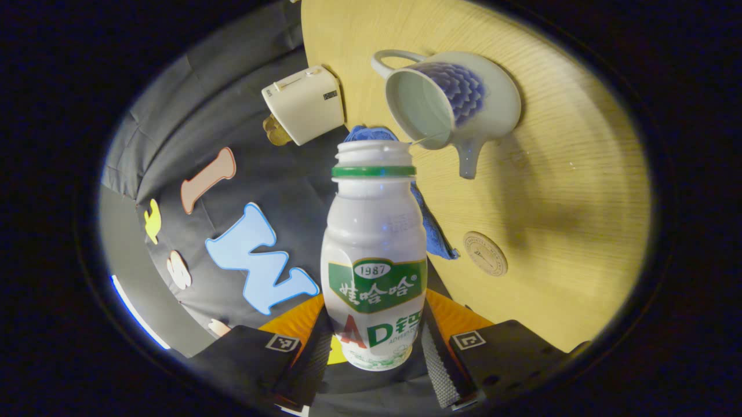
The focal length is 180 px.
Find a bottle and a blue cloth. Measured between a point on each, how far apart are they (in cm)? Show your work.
Bottle: at (374, 256), depth ≈ 7.1 cm
Blue cloth: at (439, 248), depth ≈ 37.5 cm
Offset across the image ≈ 16.0 cm
Depth offset = 37.5 - 7.1 = 30.4 cm
Total distance = √(offset across the image² + depth offset²) = √(16.0² + 30.4²) = 34.4 cm
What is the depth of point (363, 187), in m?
0.08
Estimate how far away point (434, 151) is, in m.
0.23
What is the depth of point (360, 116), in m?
0.37
